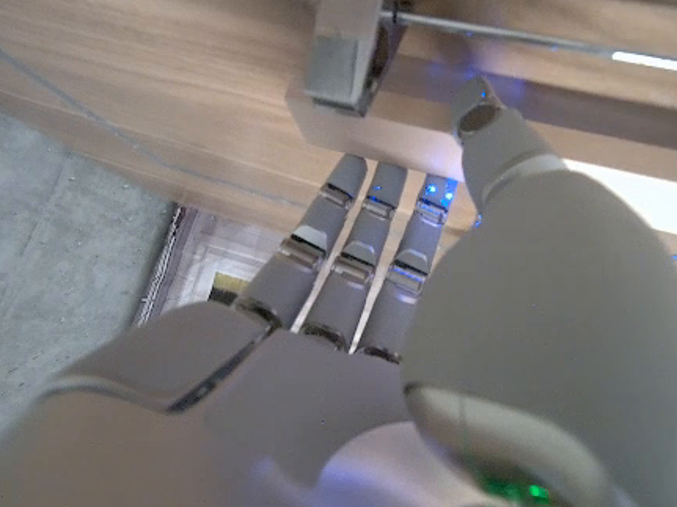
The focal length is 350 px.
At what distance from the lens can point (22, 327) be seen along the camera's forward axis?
634 millimetres

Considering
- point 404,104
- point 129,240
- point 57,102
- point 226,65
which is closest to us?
point 404,104

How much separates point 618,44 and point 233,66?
0.579 ft

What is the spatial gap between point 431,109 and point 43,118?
0.514 metres

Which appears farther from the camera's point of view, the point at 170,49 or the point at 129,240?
the point at 129,240

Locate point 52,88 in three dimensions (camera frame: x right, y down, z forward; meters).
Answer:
(-0.237, -0.129, 0.360)

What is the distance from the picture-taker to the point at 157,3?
17.9 centimetres

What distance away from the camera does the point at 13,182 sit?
1.895ft

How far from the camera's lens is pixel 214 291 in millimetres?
726

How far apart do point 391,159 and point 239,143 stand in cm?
19.7

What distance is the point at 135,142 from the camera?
0.430 m

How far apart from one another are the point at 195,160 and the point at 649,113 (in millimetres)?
403

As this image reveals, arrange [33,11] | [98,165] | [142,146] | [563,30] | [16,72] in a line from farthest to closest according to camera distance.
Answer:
[98,165]
[142,146]
[16,72]
[33,11]
[563,30]

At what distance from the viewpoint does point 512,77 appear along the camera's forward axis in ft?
0.400

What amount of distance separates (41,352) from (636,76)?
0.831m

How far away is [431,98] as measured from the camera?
125 mm

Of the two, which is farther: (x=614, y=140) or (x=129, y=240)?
(x=129, y=240)

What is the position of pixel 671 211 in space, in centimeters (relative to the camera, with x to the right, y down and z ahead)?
(11.3, -1.4, 10.0)

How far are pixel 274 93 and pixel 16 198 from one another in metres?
0.547

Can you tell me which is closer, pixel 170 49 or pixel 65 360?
pixel 170 49

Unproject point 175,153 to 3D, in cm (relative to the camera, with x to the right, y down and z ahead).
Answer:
(-16.5, -9.6, 41.2)

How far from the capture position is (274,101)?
0.219 meters

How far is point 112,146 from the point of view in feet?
1.623
